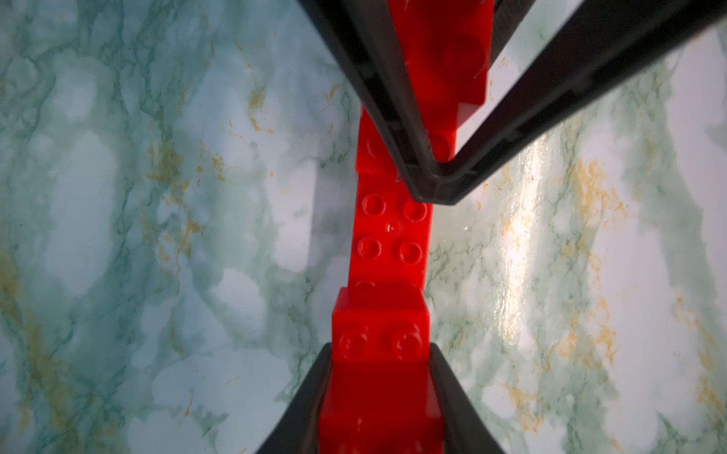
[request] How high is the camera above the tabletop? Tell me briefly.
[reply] The lens's height over the tabletop is 13.9cm.
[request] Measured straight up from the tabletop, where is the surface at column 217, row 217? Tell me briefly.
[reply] The surface at column 217, row 217 is 0.0cm above the tabletop.
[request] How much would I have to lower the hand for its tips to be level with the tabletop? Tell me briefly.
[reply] The fingertips are 4.9cm off the tabletop.
